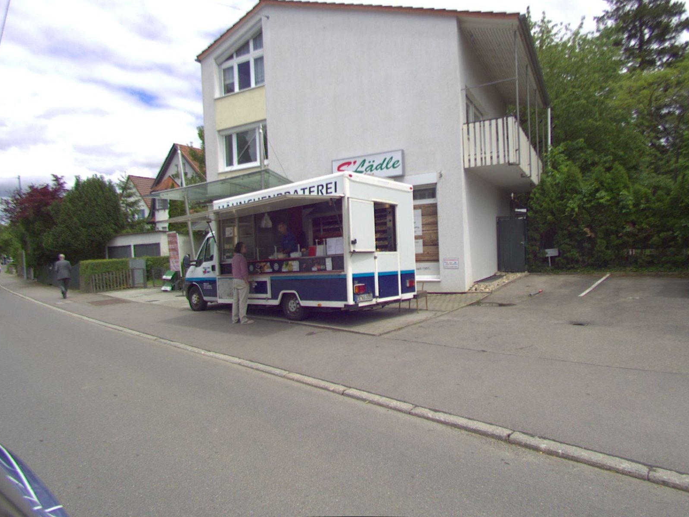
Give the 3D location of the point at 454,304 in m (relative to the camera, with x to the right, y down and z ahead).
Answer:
(2.78, 1.12, 10.71)

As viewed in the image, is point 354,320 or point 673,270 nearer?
point 354,320

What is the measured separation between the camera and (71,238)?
80.9 ft

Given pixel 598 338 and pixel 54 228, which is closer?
pixel 598 338

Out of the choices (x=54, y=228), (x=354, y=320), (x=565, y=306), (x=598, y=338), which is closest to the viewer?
(x=598, y=338)

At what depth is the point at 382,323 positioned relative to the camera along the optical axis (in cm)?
834

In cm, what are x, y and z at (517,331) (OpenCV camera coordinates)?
(289, 118, 705)

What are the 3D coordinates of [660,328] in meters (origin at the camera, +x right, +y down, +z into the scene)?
(5.06, 1.10, 6.70)

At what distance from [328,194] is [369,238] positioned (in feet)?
3.55

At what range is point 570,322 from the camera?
7.93 meters

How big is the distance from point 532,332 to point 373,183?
151 inches

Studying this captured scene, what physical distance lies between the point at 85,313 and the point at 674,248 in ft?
57.8

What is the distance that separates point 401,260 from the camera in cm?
893

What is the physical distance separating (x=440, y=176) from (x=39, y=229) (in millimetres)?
23248

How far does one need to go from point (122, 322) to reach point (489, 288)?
979 cm

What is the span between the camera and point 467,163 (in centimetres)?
1205

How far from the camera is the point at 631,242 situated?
43.5 feet

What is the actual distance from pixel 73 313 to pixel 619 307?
14.5 m

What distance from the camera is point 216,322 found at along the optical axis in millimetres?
9720

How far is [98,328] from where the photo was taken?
34.0 feet

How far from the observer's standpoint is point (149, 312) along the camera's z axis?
12.0 m

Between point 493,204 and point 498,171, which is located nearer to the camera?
point 498,171

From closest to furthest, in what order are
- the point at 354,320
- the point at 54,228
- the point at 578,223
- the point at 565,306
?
the point at 354,320 → the point at 565,306 → the point at 578,223 → the point at 54,228
